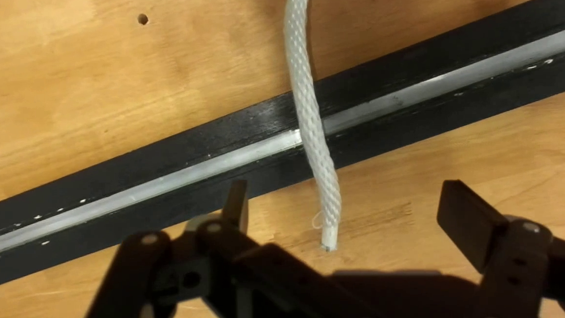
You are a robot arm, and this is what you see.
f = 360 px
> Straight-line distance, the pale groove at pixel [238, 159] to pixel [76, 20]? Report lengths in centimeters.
20.2 cm.
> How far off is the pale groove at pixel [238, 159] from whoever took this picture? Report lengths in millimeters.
276 mm.
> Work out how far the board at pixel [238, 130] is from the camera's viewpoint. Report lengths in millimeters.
270 mm.
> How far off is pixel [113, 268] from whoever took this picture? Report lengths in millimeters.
94 mm.
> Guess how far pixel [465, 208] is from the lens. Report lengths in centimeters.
14.0 cm.
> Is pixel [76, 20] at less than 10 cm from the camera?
No.
